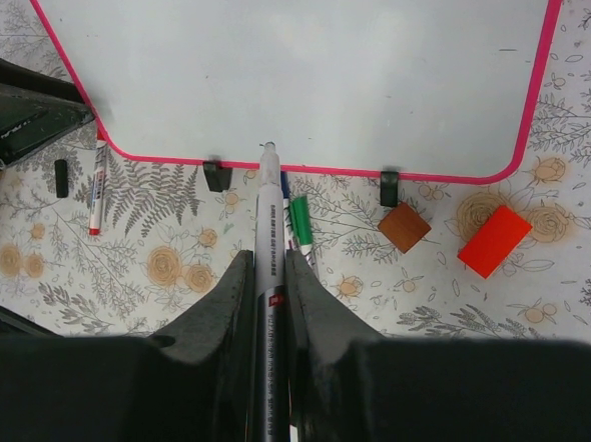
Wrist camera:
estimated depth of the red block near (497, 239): 31 cm
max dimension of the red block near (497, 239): 5 cm
